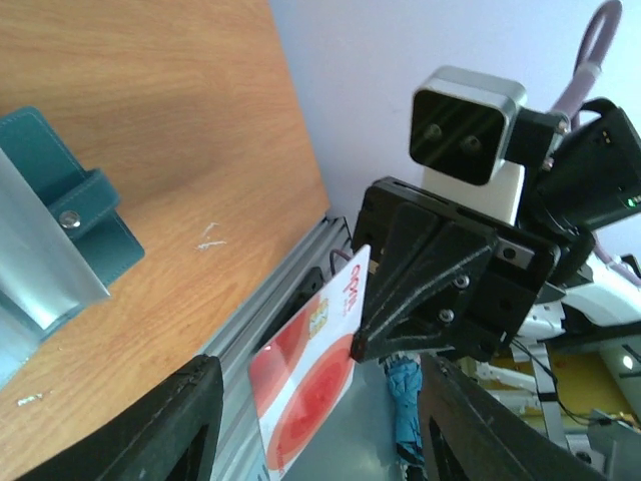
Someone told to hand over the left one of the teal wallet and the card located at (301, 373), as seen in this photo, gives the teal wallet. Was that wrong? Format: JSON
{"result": "no"}

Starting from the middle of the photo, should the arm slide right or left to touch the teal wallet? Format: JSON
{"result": "left"}

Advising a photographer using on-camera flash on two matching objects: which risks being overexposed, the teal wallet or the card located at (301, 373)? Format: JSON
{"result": "the card"}

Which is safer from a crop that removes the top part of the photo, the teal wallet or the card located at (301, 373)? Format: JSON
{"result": "the card"}

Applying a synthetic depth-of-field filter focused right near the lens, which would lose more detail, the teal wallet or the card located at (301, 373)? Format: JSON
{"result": "the teal wallet"}

